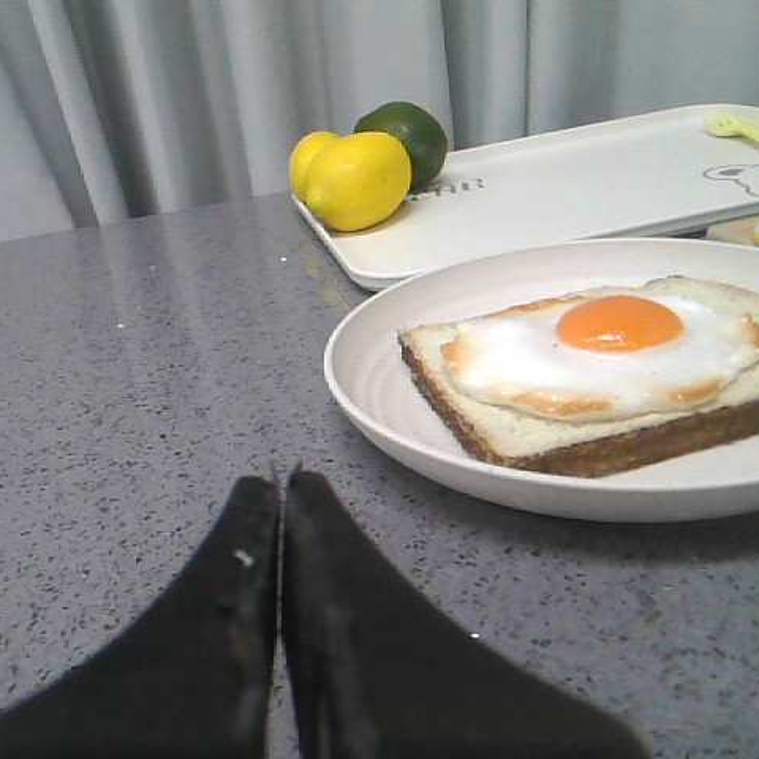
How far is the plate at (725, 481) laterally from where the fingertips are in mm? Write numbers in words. One hundred twelve millimetres to the right
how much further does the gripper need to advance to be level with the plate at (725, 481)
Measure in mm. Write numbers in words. Seventy-one millimetres
